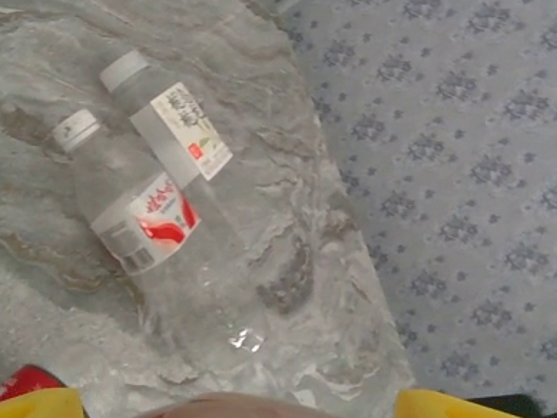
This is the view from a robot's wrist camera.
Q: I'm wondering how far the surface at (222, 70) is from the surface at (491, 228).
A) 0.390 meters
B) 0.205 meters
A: A
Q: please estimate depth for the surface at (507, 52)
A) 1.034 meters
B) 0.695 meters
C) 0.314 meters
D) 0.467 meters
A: B
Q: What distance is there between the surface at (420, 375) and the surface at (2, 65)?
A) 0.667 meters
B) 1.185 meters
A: A
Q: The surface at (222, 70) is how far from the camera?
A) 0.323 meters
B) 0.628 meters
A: B
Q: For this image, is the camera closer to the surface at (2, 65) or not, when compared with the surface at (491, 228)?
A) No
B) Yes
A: B
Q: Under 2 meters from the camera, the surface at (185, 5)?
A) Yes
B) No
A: A
